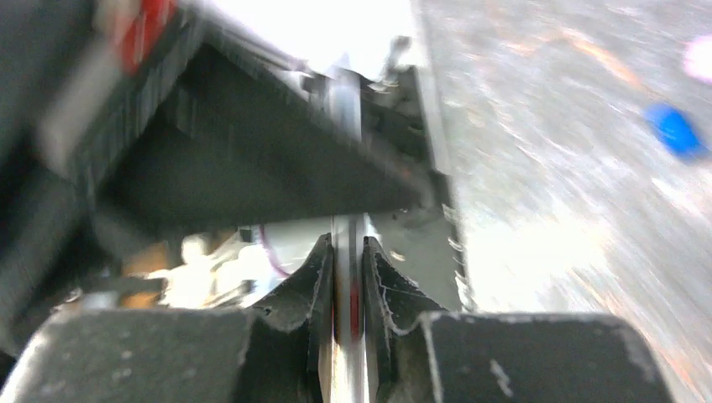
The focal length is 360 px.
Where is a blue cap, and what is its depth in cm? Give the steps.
Position in the image: (673, 129)
Edge pixels: (654, 104), (694, 158)
Apparent span = √((694 - 654)² + (158 - 104)²) = 67 px
True span ≈ 4.1 cm
Distance = focal length · true span / apparent span = 360 · 4.1 / 67 = 22.0 cm
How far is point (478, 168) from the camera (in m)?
0.331
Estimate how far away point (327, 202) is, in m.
0.108
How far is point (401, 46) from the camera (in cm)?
44.4
